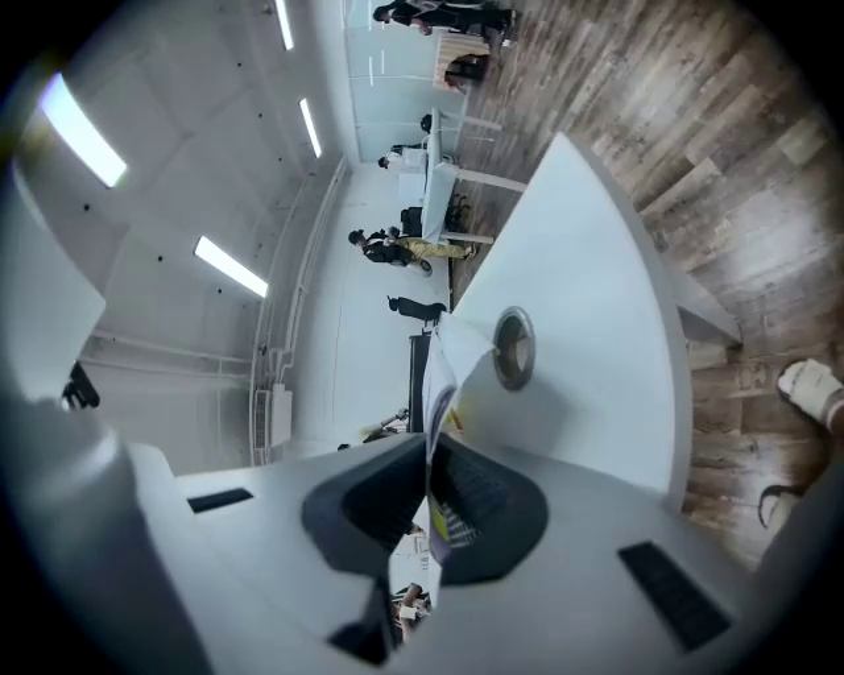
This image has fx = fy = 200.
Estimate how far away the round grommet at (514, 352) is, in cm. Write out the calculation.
Real size ≈ 6.4 cm
Endpoints: (514, 307), (514, 390)
Size in pixels = 390 - 307 = 83 px
Depth = focal length × real size / size in pixels = 200 × 6.4 / 83 = 15.4 cm
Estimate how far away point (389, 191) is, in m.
4.067
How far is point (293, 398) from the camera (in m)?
3.116
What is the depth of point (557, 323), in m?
0.102
